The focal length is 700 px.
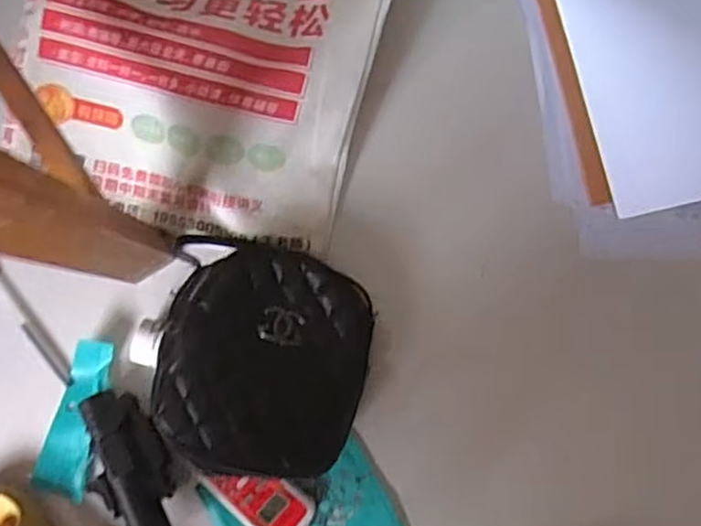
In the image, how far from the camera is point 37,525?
0.614m

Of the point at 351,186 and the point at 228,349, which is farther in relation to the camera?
the point at 351,186

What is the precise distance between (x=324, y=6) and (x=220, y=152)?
6.20 inches

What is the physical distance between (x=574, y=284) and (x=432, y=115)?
0.688 ft

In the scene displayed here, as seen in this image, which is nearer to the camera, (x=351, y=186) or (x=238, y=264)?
(x=238, y=264)

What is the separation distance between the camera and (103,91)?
24.65 inches

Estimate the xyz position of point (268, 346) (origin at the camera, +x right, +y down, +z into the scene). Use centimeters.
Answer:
(-6.9, 7.0, 59.5)

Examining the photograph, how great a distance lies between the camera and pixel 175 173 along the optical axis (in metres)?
0.635

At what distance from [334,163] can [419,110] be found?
0.324ft

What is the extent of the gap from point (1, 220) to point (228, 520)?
1.188 ft

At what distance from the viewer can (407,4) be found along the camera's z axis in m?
0.667

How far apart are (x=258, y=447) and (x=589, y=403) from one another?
315 mm

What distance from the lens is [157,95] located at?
616 mm

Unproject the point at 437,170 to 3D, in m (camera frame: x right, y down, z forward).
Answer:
(0.083, -0.088, 0.673)

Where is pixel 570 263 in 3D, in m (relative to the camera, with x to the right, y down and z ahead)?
(0.209, 0.001, 0.668)

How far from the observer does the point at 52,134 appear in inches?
20.73

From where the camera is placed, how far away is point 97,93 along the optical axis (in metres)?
0.629

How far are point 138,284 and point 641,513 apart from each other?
0.504m

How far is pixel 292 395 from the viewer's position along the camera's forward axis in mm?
595

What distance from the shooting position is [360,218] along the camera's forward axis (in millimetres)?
667

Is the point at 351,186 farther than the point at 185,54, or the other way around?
the point at 351,186
